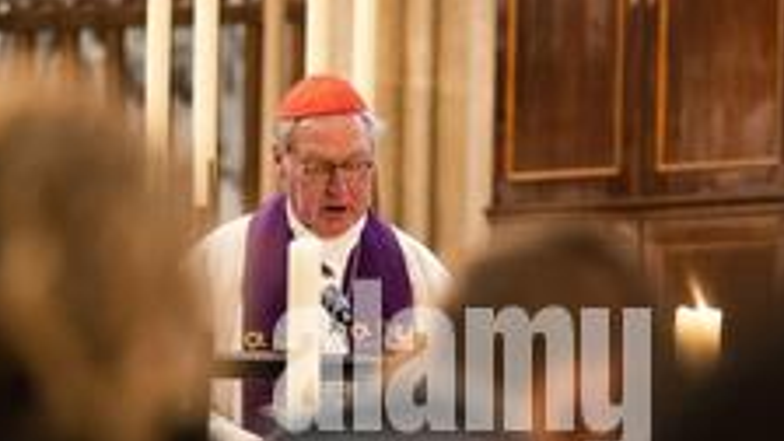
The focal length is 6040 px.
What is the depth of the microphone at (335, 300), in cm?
790.2
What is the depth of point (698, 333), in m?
5.543
